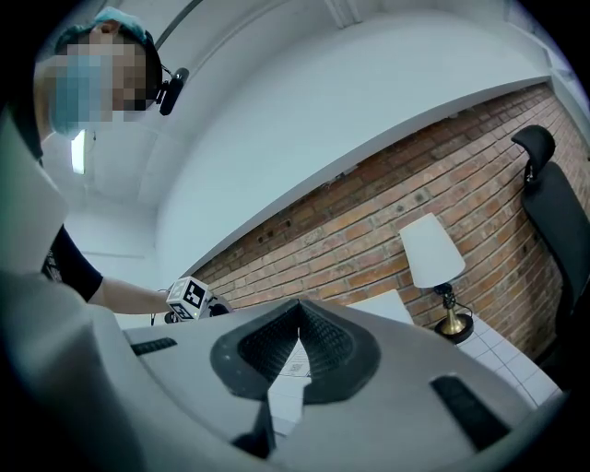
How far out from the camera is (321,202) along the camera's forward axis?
0.60 meters

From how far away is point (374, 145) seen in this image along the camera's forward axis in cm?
40.7

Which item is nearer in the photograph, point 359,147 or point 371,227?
point 359,147

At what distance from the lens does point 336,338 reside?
6.4 centimetres

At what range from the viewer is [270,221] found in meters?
0.73

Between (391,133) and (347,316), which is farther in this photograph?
(391,133)

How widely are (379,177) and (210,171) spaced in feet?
3.34

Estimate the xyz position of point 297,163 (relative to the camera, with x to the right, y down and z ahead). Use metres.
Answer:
(0.003, -0.268, 0.501)

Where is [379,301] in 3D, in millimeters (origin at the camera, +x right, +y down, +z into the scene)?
(176, 146, 253)

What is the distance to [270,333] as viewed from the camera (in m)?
0.07

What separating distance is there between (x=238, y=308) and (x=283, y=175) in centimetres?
83.4

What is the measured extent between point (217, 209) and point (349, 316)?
849 mm

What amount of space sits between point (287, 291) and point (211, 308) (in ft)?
1.24

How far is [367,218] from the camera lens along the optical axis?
1.630ft

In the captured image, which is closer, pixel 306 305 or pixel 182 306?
pixel 306 305

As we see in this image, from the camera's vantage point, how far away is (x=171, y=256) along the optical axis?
1.19 meters

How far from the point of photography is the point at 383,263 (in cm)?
45.0
